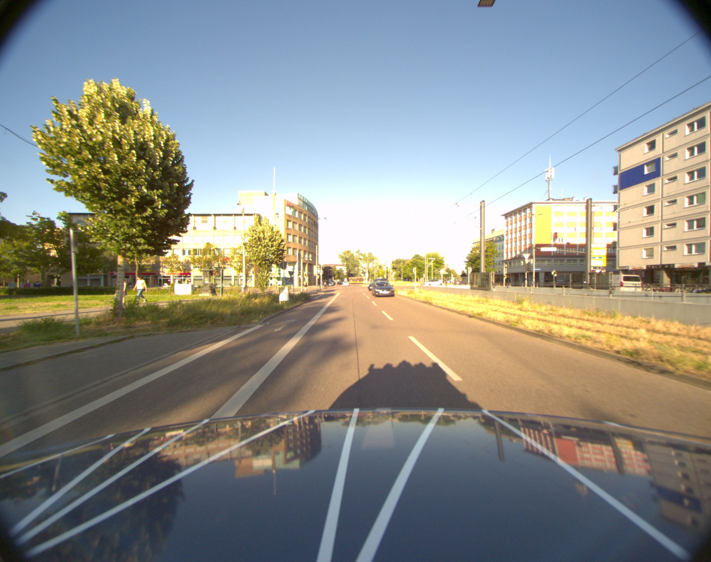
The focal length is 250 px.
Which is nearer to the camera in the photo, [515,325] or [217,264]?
[515,325]

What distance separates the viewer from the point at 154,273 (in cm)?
6717

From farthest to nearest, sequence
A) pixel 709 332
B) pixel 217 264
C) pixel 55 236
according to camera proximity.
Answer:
pixel 217 264 > pixel 55 236 > pixel 709 332

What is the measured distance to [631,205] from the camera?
1380 inches

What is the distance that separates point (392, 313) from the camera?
1237cm

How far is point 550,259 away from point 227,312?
80.7m

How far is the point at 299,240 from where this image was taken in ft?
225

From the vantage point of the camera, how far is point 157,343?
274 inches

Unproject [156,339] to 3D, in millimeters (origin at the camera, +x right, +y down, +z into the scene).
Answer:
(-5929, 1630, 7381)

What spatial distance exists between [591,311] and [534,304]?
12.4 feet

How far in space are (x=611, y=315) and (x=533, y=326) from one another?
3.92 m

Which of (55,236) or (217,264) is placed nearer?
(55,236)

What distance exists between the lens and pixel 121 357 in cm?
575

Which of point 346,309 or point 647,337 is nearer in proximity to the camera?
point 647,337

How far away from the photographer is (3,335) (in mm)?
7275

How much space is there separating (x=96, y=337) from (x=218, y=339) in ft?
10.9

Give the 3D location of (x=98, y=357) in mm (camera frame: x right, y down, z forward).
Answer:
(-5956, 1695, 5759)

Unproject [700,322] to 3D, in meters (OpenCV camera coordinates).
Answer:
(9.24, 1.03, 6.72)

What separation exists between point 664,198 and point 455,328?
1732 inches

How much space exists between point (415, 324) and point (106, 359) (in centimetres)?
866

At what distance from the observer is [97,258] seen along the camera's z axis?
36.6 meters

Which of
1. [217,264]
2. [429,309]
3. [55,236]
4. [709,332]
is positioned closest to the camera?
[709,332]

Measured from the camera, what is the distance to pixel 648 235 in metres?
36.4
